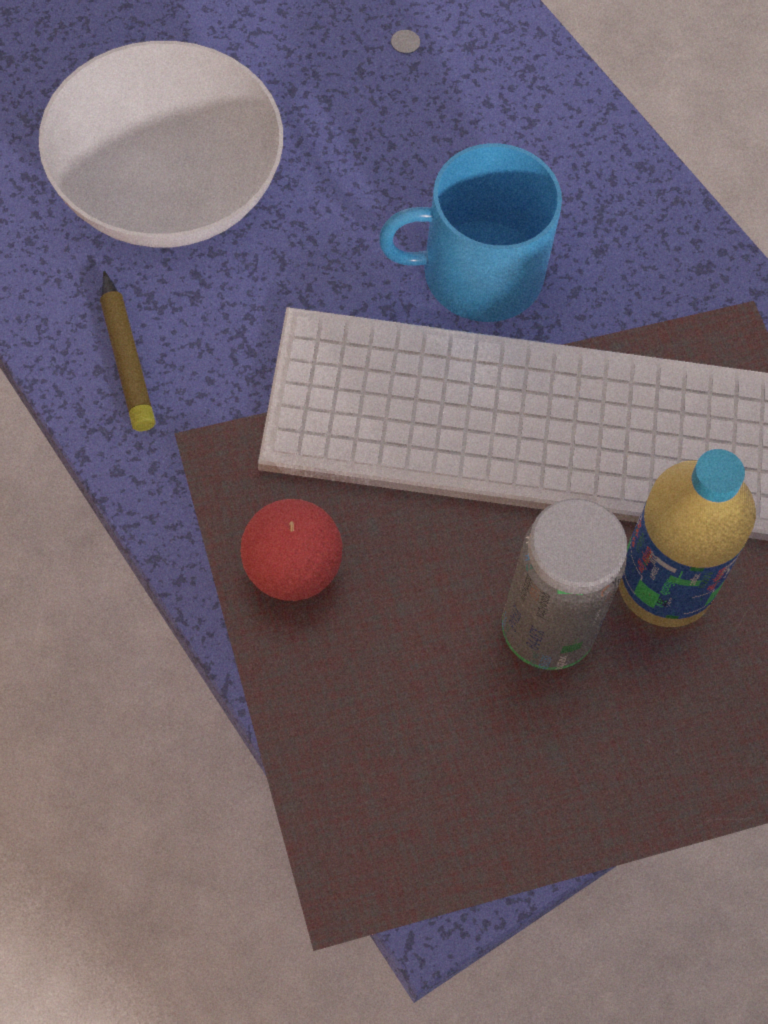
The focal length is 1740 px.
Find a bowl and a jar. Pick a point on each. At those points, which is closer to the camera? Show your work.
Bowl: pixel (161, 142), depth ~ 134.1 cm
Jar: pixel (564, 583), depth ~ 104.7 cm
Compare the depths: 104.7 < 134.1
Closer to the camera: jar
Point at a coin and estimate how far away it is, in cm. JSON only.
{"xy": [405, 41], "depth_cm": 139.9}
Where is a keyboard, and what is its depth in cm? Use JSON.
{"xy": [501, 415], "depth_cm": 123.7}
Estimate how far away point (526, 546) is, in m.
1.074
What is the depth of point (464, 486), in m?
1.214
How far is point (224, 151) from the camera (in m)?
1.334
